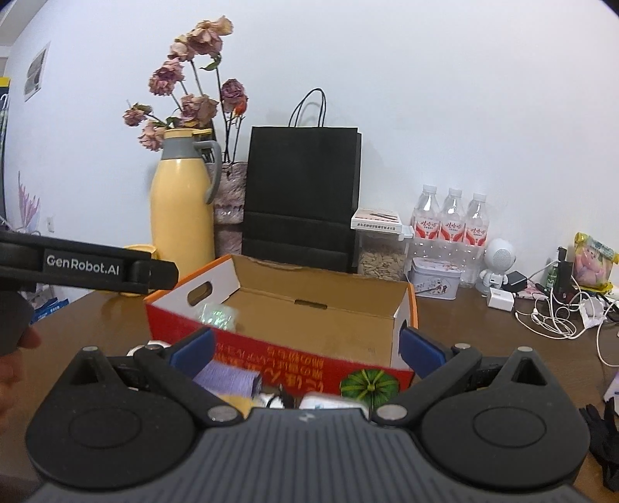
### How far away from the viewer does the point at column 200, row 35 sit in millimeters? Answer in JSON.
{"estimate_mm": 363}

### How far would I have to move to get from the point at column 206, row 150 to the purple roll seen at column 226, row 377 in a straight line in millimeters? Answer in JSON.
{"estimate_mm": 497}

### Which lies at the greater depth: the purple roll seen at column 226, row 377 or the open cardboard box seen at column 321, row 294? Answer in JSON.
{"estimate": "open cardboard box"}

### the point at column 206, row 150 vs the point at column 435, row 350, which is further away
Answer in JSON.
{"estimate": "point at column 206, row 150"}

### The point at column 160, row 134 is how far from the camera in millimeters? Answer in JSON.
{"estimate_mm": 550}

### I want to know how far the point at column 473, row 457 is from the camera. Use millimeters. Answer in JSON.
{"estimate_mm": 37}

